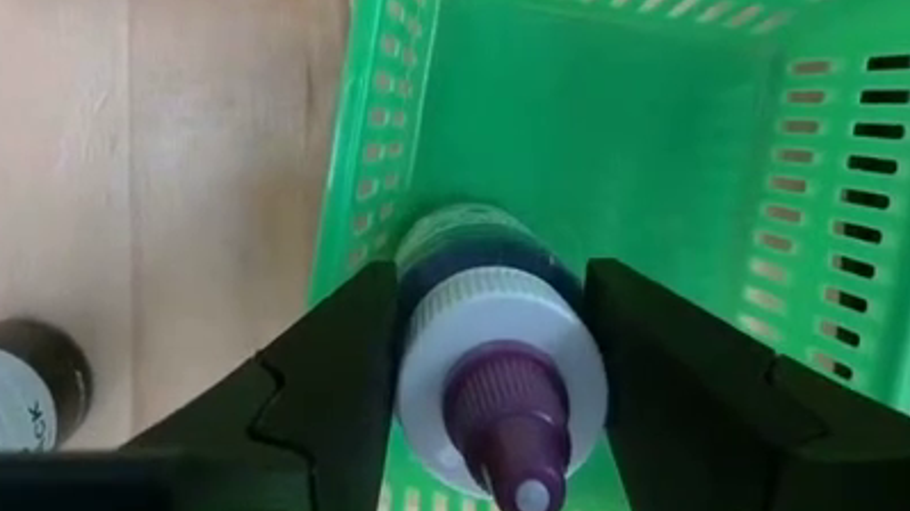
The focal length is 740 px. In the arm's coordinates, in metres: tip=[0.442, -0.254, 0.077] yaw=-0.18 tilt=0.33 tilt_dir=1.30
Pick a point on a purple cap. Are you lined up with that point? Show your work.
Purple cap: pixel (514, 414)
Going straight down, the gripper lands at: (507, 298)
Offset right in the picture: about -0.003 m
Offset up in the picture: about -0.007 m
Picture right, in the arm's axes = (cos(yaw), sin(yaw)) = (cos(-0.18), sin(-0.18)) = (0.984, -0.179)
Picture up, in the arm's axes = (-sin(yaw), cos(yaw)) = (0.179, 0.984)
Move = offset right * picture right + offset up * picture up = -0.003 * (0.984, -0.179) + (-0.007) * (0.179, 0.984) = (-0.004, -0.006) m
Target = tip + move = (0.442, -0.254) + (-0.004, -0.006) = (0.438, -0.260) m
Distance to move = sqrt((-0.004)^2 + (-0.006)^2) = 0.007 m
Lined up (within 0.02 m)? 0.007 < 0.02, so yes
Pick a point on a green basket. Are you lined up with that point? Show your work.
Green basket: pixel (669, 112)
Going straight down, the gripper lands at: (507, 298)
Offset right in the picture: about 0.050 m
Offset up in the picture: about 0.031 m
Picture right, in the arm's axes = (cos(yaw), sin(yaw)) = (cos(-0.18), sin(-0.18)) = (0.984, -0.179)
Picture up, in the arm's axes = (-sin(yaw), cos(yaw)) = (0.179, 0.984)
Move = offset right * picture right + offset up * picture up = 0.050 * (0.984, -0.179) + 0.031 * (0.179, 0.984) = (0.055, 0.022) m
Target = tip + move = (0.442, -0.254) + (0.055, 0.022) = (0.497, -0.232) m
Distance to move = sqrt(0.055^2 + 0.022^2) = 0.059 m
Lined up (within 0.02 m)? 0.059 >= 0.02, so no
